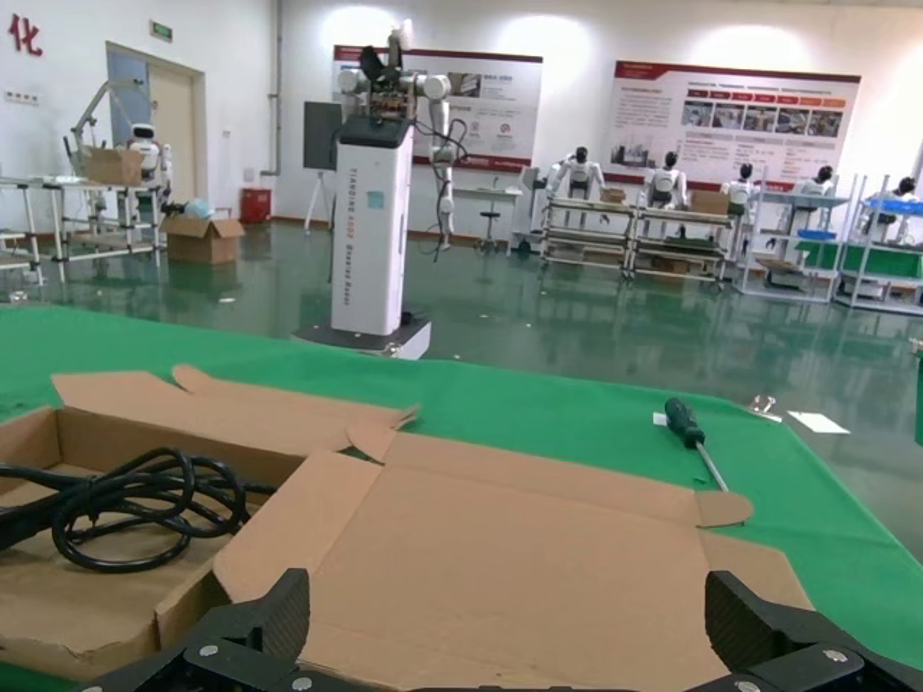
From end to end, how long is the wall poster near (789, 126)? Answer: Around 250.7 cm long.
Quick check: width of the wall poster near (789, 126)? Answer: Best guess: 116.0 cm.
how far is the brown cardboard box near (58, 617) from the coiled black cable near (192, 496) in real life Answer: The distance is about 9.5 cm.
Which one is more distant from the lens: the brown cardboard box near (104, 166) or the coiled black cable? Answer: Probably the brown cardboard box.
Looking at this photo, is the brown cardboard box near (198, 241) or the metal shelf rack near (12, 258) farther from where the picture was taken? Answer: I think the brown cardboard box.
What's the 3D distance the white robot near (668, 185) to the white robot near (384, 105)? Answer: Roughly 444.7 cm in a straight line.
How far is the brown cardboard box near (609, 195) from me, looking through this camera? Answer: Close to 629.1 cm.
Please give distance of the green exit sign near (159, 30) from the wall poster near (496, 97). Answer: Around 355.3 cm.
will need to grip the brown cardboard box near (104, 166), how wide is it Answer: 27.3 cm wide.
